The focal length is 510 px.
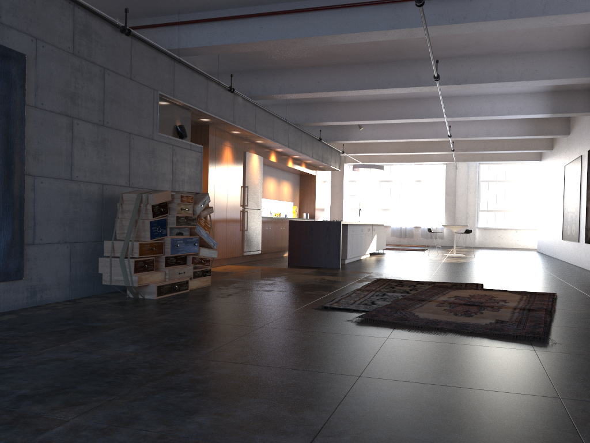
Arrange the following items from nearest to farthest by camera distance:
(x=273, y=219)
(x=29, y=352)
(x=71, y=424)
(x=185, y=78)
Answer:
1. (x=71, y=424)
2. (x=29, y=352)
3. (x=185, y=78)
4. (x=273, y=219)

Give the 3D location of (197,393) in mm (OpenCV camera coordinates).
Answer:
(-627, 850, 2696)

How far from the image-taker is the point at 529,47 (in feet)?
28.4

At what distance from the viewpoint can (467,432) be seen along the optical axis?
226 centimetres

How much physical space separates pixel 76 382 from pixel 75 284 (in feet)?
10.7

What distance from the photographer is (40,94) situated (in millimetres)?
5240

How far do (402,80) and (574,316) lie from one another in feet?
18.8

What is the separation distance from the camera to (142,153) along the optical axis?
688 cm

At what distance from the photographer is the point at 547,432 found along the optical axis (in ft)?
7.48

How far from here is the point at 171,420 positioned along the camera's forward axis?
7.65 feet

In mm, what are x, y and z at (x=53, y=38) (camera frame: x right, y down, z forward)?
(-2779, -2046, 5379)

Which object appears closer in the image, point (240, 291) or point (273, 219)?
point (240, 291)

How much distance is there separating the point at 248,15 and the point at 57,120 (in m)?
3.10

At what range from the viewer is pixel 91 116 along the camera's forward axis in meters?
5.95

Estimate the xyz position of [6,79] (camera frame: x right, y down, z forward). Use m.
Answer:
(-2.92, -1.43, 4.79)

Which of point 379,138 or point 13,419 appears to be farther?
point 379,138

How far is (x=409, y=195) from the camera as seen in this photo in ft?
77.4

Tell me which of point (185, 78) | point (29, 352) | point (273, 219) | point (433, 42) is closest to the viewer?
point (29, 352)

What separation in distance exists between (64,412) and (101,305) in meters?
3.17

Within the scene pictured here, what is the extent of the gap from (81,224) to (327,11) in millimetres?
4203

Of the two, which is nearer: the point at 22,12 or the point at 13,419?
the point at 13,419

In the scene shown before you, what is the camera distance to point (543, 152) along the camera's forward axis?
61.9 feet

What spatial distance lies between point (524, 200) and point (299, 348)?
69.1 ft
